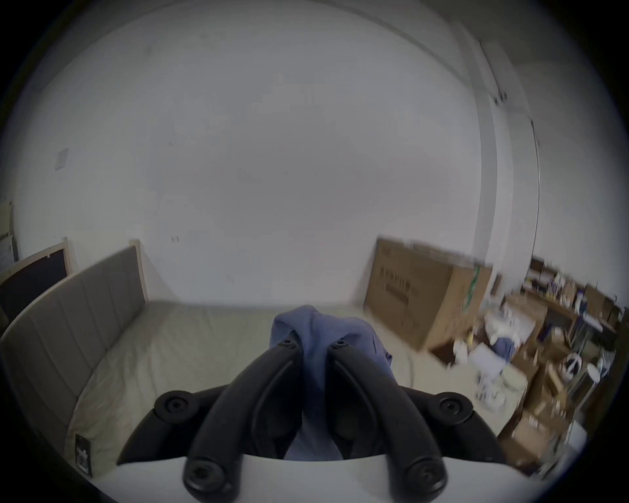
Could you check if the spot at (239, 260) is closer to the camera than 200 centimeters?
Yes
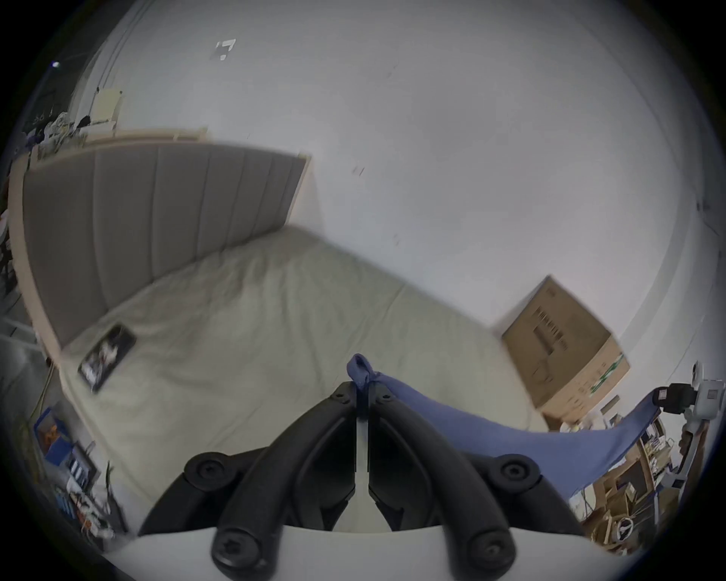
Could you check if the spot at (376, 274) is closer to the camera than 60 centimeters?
No
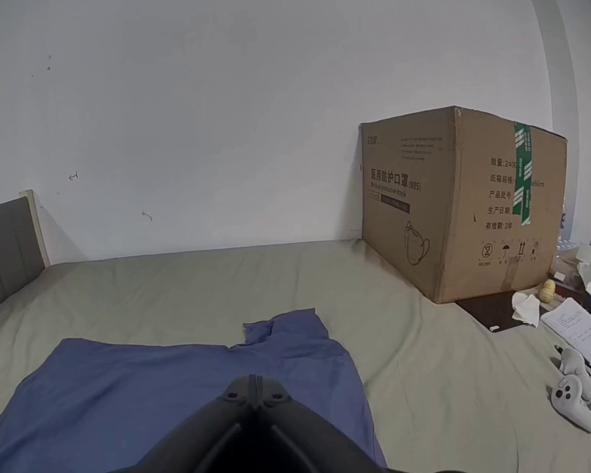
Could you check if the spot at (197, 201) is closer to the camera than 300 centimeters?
Yes
